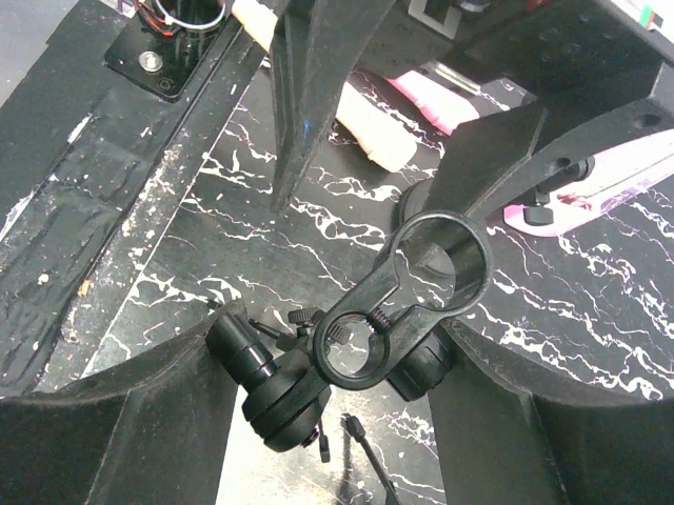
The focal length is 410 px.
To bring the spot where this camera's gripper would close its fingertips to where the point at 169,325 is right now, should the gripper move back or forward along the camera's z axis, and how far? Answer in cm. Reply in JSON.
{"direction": "forward", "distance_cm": 19.7}

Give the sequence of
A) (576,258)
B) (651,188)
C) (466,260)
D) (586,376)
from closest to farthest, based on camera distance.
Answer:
(466,260), (586,376), (576,258), (651,188)

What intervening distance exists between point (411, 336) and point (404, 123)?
419 mm

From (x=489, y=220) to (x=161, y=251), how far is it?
0.369 metres

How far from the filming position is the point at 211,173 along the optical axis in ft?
1.264

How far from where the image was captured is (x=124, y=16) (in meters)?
0.384

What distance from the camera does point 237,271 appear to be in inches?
14.81

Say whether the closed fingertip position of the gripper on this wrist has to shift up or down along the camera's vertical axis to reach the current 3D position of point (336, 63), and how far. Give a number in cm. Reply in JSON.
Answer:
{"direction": "up", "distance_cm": 8.1}

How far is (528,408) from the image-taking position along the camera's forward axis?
6.5 centimetres

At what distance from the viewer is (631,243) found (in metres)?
0.595

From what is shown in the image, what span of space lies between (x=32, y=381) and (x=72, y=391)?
12.25 inches

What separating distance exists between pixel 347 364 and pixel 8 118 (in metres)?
0.357

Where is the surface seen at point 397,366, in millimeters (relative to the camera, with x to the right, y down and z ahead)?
(16, 29, 108)

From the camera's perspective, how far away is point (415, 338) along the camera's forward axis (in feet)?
0.348

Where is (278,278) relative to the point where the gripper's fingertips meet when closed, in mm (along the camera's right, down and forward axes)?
(-54, 1, 240)

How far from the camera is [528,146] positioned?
0.508ft

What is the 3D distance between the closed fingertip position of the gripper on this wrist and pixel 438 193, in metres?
0.091

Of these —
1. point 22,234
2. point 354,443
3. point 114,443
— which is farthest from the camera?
point 354,443

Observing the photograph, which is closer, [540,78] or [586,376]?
[540,78]

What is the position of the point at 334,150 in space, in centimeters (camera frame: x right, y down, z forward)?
(-0.3, -11.2, 43.9)

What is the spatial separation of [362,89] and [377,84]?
22 millimetres

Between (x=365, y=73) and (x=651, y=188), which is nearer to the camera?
(x=365, y=73)

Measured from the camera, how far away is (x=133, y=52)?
378mm

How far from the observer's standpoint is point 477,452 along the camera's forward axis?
8.9 cm

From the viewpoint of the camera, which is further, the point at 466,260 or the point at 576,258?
the point at 576,258

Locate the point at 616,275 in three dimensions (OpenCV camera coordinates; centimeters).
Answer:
(38.9, 2.6, 57.0)

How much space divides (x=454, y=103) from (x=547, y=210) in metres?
0.198
